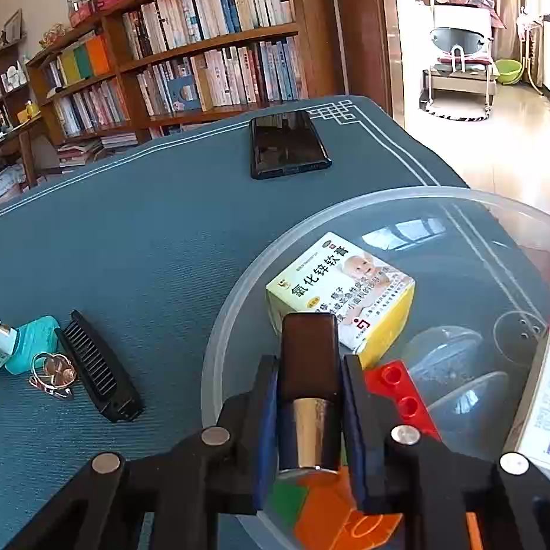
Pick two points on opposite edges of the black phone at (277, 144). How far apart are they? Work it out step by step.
True size ≈ 7.4 cm
Edges: (252, 149), (320, 137)
Apparent size = √((320 - 252)² + (149 - 137)²) = 69 px
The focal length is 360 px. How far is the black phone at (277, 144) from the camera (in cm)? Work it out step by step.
Distance = focal length · true size / apparent size = 360 · 7.4 / 69 = 38.6 cm
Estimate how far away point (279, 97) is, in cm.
104.0
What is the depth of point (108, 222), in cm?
32.8
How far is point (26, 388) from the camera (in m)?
0.192
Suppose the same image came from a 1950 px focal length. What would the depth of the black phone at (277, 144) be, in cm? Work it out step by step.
Distance = focal length · true size / apparent size = 1950 · 7.4 / 69 = 209.1 cm
